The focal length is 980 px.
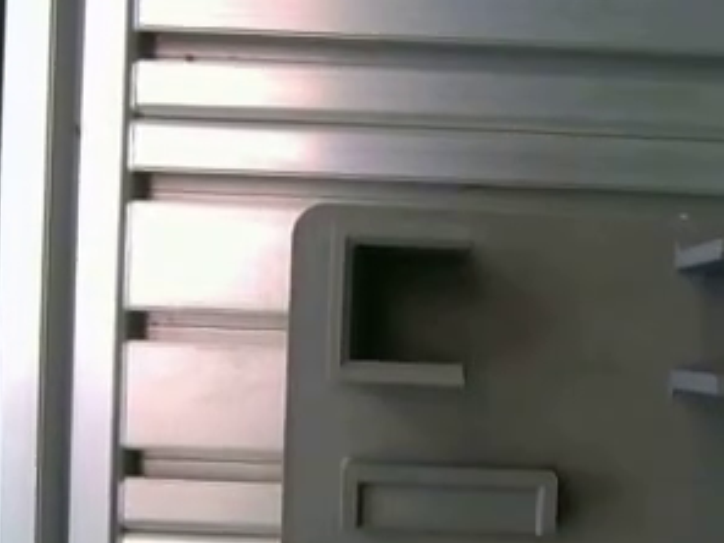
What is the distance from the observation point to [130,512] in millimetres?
280

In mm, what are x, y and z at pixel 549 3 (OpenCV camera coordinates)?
(54, -76, 282)

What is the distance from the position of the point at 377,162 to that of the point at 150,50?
74 mm

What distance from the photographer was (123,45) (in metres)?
0.287

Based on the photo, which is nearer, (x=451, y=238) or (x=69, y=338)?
(x=451, y=238)

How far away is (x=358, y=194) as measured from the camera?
0.928ft

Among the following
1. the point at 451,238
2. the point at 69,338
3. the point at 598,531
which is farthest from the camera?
the point at 69,338

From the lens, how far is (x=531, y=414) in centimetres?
26.9

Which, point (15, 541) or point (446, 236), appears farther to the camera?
point (15, 541)

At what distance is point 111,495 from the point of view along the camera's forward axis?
28.0 cm

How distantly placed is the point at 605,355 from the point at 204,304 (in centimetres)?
11.5

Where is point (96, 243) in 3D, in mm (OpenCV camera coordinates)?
(-76, -8, 284)

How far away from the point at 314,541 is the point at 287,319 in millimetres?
64

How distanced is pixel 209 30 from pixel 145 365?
0.098 m

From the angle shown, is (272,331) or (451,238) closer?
(451,238)

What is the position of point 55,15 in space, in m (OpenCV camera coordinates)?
(-0.087, -0.073, 0.288)

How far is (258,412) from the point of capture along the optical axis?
0.280 metres

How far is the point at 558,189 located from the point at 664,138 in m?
0.034

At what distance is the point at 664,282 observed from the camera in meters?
0.270

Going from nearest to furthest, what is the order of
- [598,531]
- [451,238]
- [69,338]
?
[451,238] → [598,531] → [69,338]

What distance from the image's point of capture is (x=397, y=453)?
10.60 inches

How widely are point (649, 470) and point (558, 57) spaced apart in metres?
0.121

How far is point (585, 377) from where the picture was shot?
26.9cm
